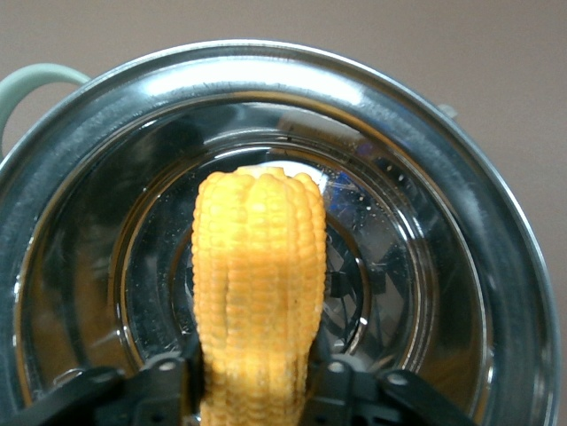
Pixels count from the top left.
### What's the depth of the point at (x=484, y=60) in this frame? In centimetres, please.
It's 25.3 cm away.

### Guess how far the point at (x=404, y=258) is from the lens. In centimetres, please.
Approximately 20.0 cm.

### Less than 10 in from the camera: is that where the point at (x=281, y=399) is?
yep

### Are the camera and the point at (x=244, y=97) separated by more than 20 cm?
nope

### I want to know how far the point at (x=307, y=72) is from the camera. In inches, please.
Its depth is about 5.2 in.

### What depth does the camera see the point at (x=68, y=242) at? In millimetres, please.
I'd estimate 167 mm.

